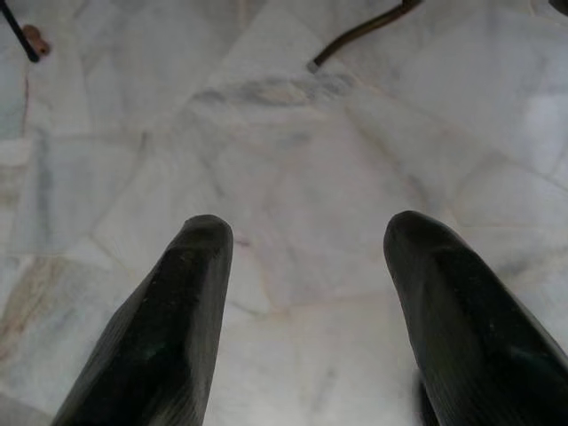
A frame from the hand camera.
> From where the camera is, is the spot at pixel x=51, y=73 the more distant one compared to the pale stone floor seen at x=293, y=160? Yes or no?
yes
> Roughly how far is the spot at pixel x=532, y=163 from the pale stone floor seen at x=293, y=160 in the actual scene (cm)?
46.9 centimetres
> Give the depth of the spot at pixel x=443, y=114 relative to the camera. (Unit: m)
0.788 metres
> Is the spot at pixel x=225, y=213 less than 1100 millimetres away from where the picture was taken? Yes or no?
yes
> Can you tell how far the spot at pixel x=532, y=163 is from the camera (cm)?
68.7 centimetres
